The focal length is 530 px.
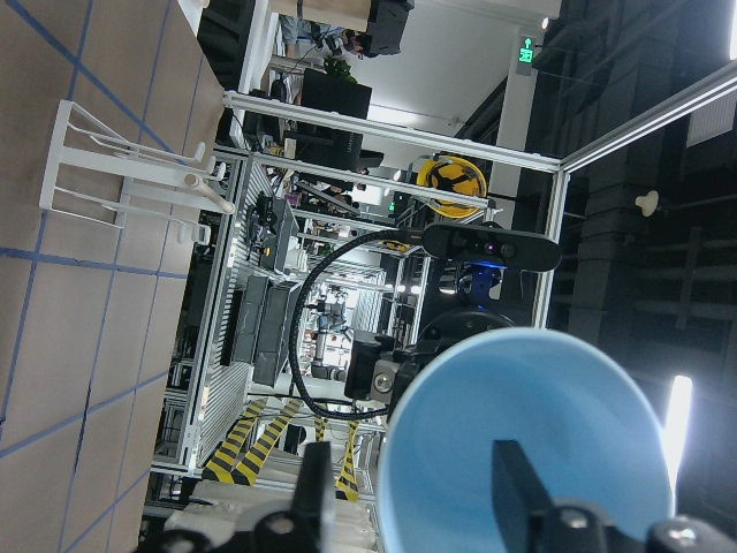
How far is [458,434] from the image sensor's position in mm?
204

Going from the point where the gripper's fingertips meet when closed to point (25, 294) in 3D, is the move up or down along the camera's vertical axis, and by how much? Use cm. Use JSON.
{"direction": "up", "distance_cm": 3.9}

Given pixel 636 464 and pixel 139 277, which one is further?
pixel 139 277

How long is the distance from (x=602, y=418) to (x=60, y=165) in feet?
2.248

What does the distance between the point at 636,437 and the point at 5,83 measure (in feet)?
2.028

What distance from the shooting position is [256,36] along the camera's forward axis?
6.524 feet

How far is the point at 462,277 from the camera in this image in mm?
341

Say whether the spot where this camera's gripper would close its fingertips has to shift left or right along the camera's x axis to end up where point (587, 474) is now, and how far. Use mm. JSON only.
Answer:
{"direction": "right", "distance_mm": 64}

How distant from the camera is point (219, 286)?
1.902 metres

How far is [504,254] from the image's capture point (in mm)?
333

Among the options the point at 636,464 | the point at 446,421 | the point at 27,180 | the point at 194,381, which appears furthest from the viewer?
the point at 194,381

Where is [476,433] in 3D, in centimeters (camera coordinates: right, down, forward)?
(4.0, 5.9, 20.4)

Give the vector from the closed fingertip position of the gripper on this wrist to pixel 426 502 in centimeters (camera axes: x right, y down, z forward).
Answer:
(0.7, 2.1, 2.6)

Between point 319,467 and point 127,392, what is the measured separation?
105.2 centimetres

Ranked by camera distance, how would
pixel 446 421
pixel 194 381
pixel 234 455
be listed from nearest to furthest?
1. pixel 446 421
2. pixel 194 381
3. pixel 234 455

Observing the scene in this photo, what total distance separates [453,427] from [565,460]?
42 mm

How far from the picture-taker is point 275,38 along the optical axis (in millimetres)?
2248

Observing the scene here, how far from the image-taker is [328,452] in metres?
0.146

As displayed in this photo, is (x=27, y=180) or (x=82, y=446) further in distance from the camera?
(x=82, y=446)

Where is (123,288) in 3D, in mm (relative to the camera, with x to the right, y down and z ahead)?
(-435, 18, 937)

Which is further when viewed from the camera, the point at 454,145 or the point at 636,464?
the point at 454,145

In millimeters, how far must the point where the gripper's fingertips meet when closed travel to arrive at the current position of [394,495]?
21

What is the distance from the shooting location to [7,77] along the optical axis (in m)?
0.526

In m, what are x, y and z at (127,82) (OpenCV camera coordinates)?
(-0.365, -0.293, 0.796)

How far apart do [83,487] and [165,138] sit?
0.637 meters

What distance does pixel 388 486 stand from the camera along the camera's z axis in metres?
0.172

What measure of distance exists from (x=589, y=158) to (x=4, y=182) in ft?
3.654
